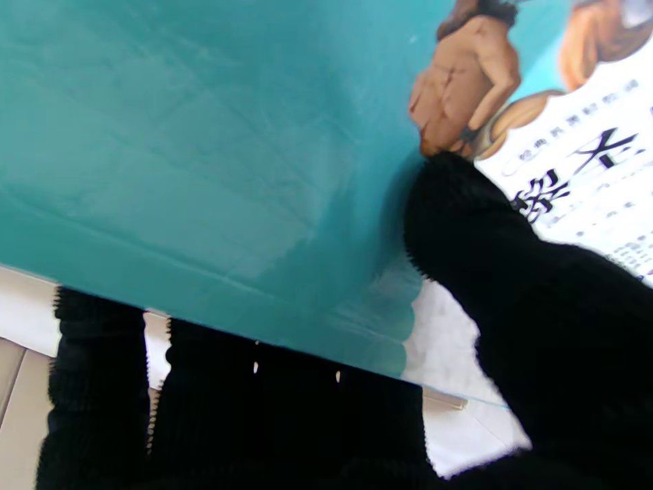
Question: Which object lies further away from the lens, the spot at x=615, y=246 or the spot at x=32, y=342?
Answer: The spot at x=32, y=342.

Question: camera to the spot at x=587, y=349 distance pls
Report lengths in cm. Round it.
Answer: 5 cm.

Question: If I'm looking through this camera, how far away is the spot at x=432, y=426 (cm)? Round it.
Answer: 54 cm.

Question: What depth does the camera see the spot at x=507, y=332 at (cm)? Round it.
Answer: 6 cm.

Question: Find the distance between the spot at x=631, y=199 and the camera. Report lengths in cm. Round it.
Answer: 14 cm.

Question: Tell me the distance between the camera and the spot at x=37, y=341. Report lengths in cm. Round it.
Answer: 37 cm.

Question: Not the pixel distance, the real one: how far is the spot at x=587, y=349 from the spot at x=37, y=341 (cm)? Round it.
Answer: 47 cm.

